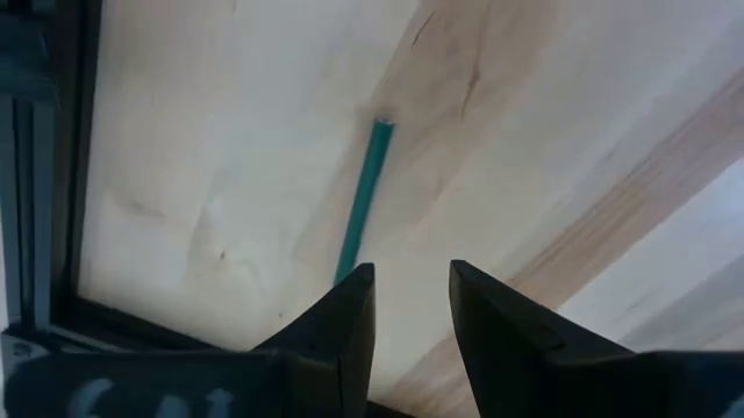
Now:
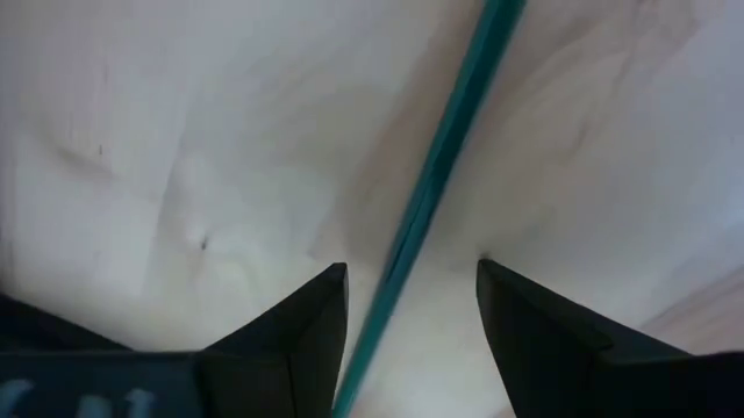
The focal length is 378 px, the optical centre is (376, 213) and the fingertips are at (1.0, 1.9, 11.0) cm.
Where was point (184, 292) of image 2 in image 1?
[208, 287]
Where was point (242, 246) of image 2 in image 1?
[247, 254]
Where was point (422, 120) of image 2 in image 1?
[348, 183]
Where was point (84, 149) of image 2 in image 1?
[147, 201]
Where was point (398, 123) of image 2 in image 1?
[335, 185]
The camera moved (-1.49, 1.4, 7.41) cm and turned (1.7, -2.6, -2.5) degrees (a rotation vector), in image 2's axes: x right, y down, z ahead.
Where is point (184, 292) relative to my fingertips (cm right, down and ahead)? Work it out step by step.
Same point in image 1: (208, 287)
Lens distortion: small
With the camera's turn undone = (208, 287) rotated by (-1.7, 2.6, 2.5) degrees = (224, 290)
Disparity in x = 224 − 184 = 40 px
Pixels from centre = 224 − 376 = -152 px
Depth = (focal length × move right − pixels from centre × move ahead) ÷ disparity = (378 × (-1.49) − (-152) × 7.41) ÷ 40 = (-563.22 − (-1126.32)) ÷ 40 = 563.1 ÷ 40 = 14.1 cm
Right of the camera = (x − centre x) × depth ÷ focal length = (184 − 376) × 14.1 ÷ 378 = -7.2 cm
Down from the camera = (y − centre y) × depth ÷ focal length = (292 − 213) × 14.1 ÷ 378 = 2.9 cm
Offset = (right, down, depth) − fingertips = (-7.2, 2.9, 14.1) − (1.0, 1.9, 11.0) = (-8.2, 1.0, 3.1) cm
Between the fingers? no
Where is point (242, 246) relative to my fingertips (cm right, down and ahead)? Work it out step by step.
Same point in image 1: (247, 254)
Lens distortion: small
With the camera's turn undone = (247, 254) rotated by (-1.7, 2.6, 2.5) degrees = (264, 259)
Disparity in x = 264 − 242 = 22 px
Pixels from centre = 264 − 376 = -112 px
Depth = (focal length × move right − pixels from centre × move ahead) ÷ disparity = (378 × (-1.49) − (-112) × 7.41) ÷ 22 = (-563.22 − (-829.92)) ÷ 22 = 266.7 ÷ 22 = 12.1 cm
Right of the camera = (x − centre x) × depth ÷ focal length = (242 − 376) × 12.1 ÷ 378 = -4.3 cm
Down from the camera = (y − centre y) × depth ÷ focal length = (246 − 213) × 12.1 ÷ 378 = 1.1 cm
Offset = (right, down, depth) − fingertips = (-4.3, 1.1, 12.1) − (1.0, 1.9, 11.0) = (-5.3, -0.8, 1.1) cm
Between the fingers? no
